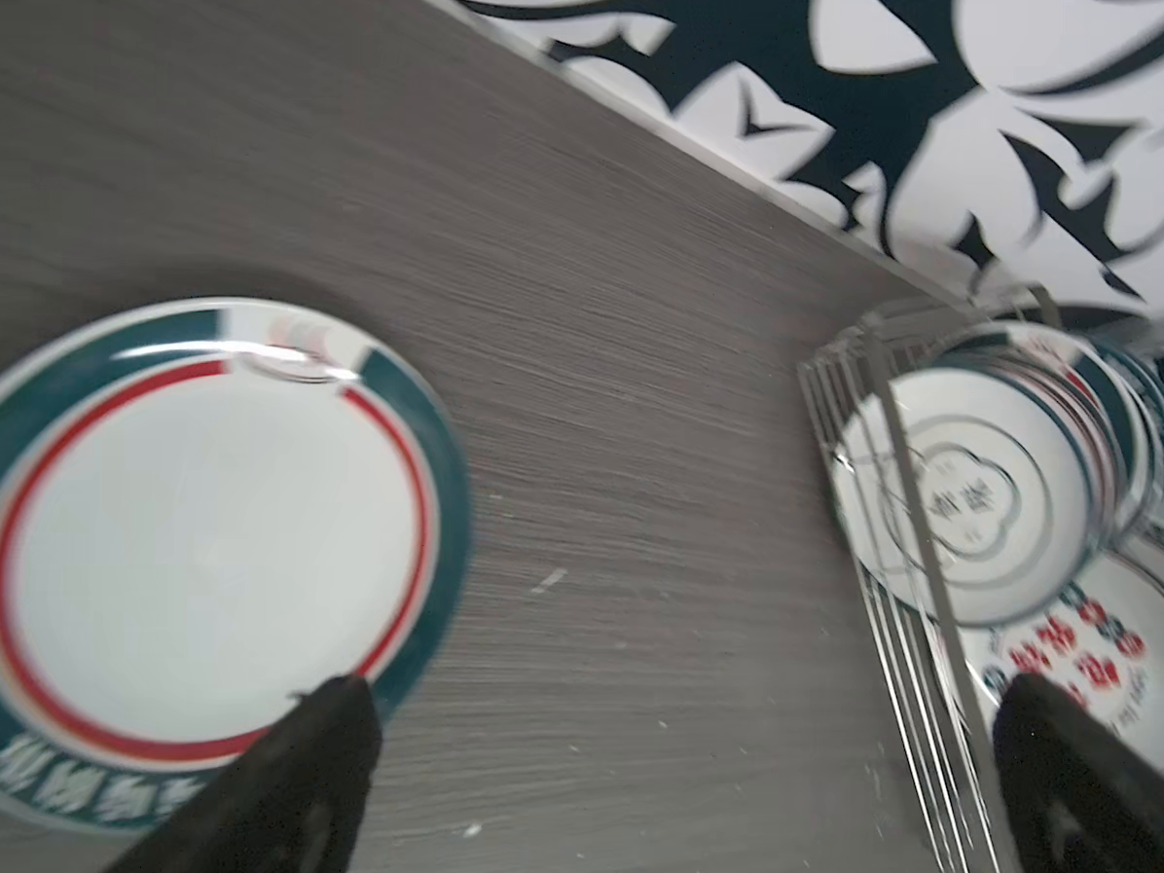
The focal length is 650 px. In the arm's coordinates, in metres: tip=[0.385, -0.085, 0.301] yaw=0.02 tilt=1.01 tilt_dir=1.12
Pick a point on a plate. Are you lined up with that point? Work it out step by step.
Plate: at (183, 518)
Where the gripper would land if lowered vertically: (329, 663)
Error right in the picture: about -0.066 m
Error up in the picture: about 0.055 m
Picture right, in the arm's axes = (cos(yaw), sin(yaw)) = (cos(0.02), sin(0.02)) = (1.000, 0.020)
Picture up, in the arm's axes = (-sin(yaw), cos(yaw)) = (-0.020, 1.000)
Move = error right * picture right + error up * picture up = -0.066 * (1.000, 0.020) + 0.055 * (-0.020, 1.000) = (-0.067, 0.054) m
New position = tip + move = (0.385, -0.085) + (-0.067, 0.054) = (0.318, -0.031) m
Length of the move = sqrt((-0.067)^2 + 0.054^2) = 0.086 m
Lined up (within 0.02 m)? 0.086 >= 0.02, so no
